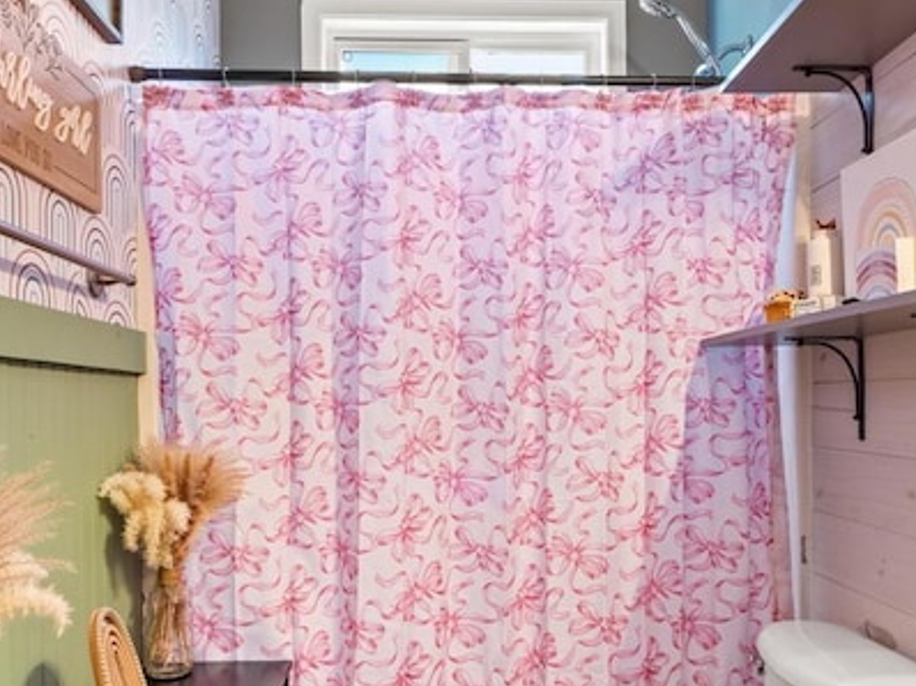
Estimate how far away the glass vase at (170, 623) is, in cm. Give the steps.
Endpoints: (157, 570), (163, 680)
True span ≈ 21.7 cm
Apparent span = √((163 − 157)² + (680 − 570)²) = 110 px
Focal length ≈ 820 px
Depth = focal length × true span ÷ apparent span = 820 × 21.7 ÷ 110 = 161.8 cm
